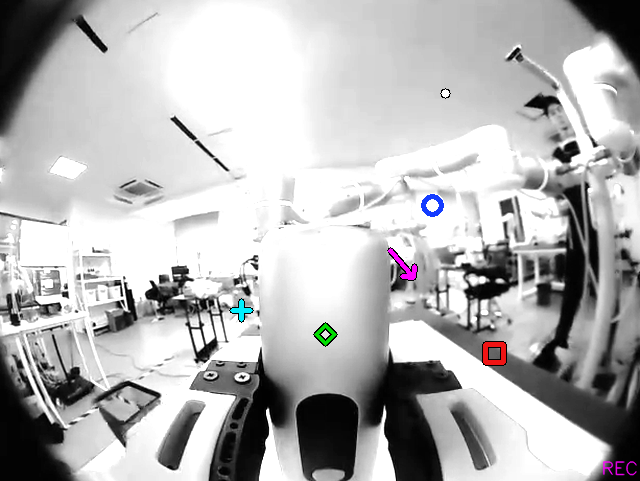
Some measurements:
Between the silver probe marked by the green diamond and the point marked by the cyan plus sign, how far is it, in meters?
4.99 meters.
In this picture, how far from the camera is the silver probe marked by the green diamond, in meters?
0.07 meters.
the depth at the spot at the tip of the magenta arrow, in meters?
2.04 meters.
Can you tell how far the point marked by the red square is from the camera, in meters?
0.29 meters.
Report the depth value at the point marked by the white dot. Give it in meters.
1.82 meters.
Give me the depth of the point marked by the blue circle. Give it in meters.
4.77 meters.
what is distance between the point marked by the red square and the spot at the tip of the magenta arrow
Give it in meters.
1.85 meters.
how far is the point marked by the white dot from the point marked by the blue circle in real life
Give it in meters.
3.32 meters.
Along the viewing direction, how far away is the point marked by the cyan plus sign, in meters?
4.50 meters.
